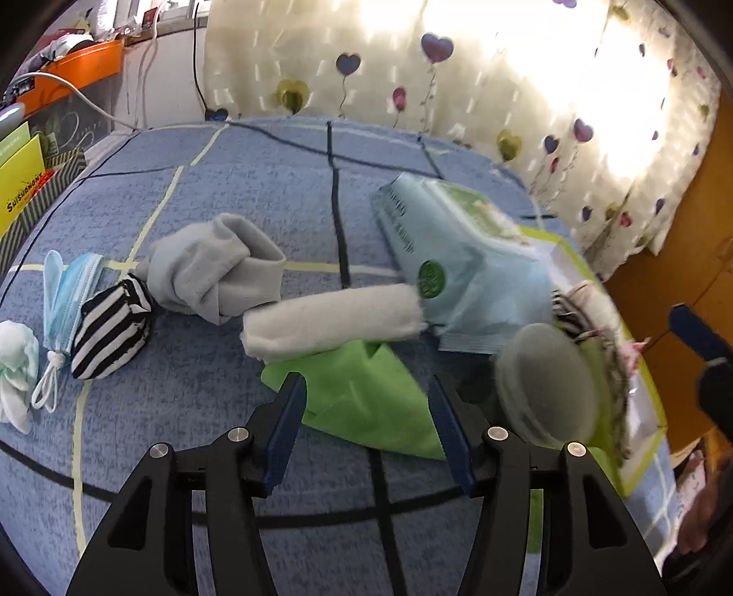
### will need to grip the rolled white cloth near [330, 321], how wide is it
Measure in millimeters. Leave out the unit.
30

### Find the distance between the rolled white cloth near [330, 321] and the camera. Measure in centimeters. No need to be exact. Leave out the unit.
14

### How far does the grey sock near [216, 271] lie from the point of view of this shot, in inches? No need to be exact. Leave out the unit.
5

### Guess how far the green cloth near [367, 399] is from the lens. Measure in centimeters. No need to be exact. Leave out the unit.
13

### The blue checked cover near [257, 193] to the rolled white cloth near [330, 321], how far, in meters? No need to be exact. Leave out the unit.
0.17

